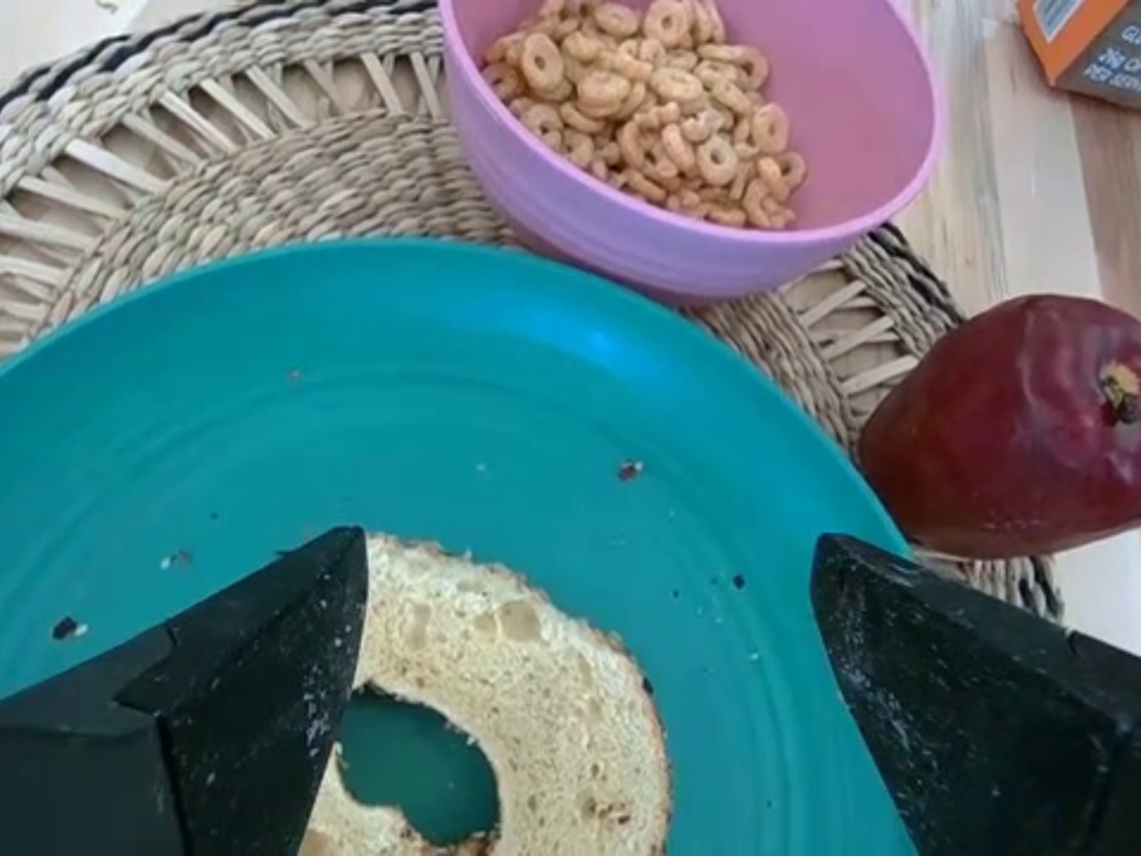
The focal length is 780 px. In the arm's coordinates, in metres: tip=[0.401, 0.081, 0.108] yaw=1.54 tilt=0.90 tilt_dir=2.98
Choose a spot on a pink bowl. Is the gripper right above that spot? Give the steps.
Pink bowl: at (854, 86)
Spot straight below the gripper: (517, 673)
Offset right in the picture ≈ 0.106 m
Offset up in the picture ≈ 0.186 m
Picture right, in the arm's axes = (cos(yaw), sin(yaw)) = (cos(1.54), sin(1.54)) = (0.031, 1.000)
Picture up, in the arm's axes = (-sin(yaw), cos(yaw)) = (-1.000, 0.031)
Move = offset right × picture right + offset up × picture up = 0.106 × (0.031, 1.000) + 0.186 × (-1.000, 0.031) = (-0.183, 0.112) m
New position = tip + move = (0.401, 0.081) + (-0.183, 0.112) = (0.218, 0.193) m
Distance to move = √((-0.183)² + 0.112²) = 0.215 m
Lined up (within 0.02 m)? 0.215 ≥ 0.02, so no
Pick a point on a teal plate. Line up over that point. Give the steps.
Teal plate: at (410, 388)
Spot straight below the gripper: (517, 673)
Offset right in the picture ≈ -0.028 m
Offset up in the picture ≈ 0.080 m
Picture right, in the arm's axes = (cos(yaw), sin(yaw)) = (cos(1.54), sin(1.54)) = (0.031, 1.000)
Picture up, in the arm's axes = (-sin(yaw), cos(yaw)) = (-1.000, 0.031)
Move = offset right × picture right + offset up × picture up = -0.028 × (0.031, 1.000) + 0.080 × (-1.000, 0.031) = (-0.081, -0.026) m
New position = tip + move = (0.401, 0.081) + (-0.081, -0.026) = (0.320, 0.055) m
Distance to move = √((-0.081)² + (-0.026)²) = 0.085 m
Lined up before the move (within 0.02 m)? 0.085 ≥ 0.02, so no
